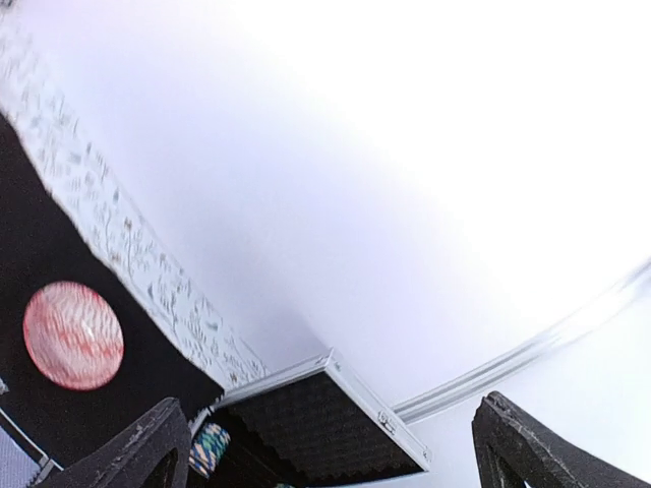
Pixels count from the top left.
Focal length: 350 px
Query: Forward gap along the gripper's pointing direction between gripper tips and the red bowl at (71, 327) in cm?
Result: 18 centimetres
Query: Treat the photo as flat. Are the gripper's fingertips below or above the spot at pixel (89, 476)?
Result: Above
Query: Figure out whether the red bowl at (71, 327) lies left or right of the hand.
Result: Left
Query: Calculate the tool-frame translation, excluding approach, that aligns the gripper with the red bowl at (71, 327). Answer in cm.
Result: Left: 30 centimetres; down: 14 centimetres
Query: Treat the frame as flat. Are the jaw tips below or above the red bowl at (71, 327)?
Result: Below
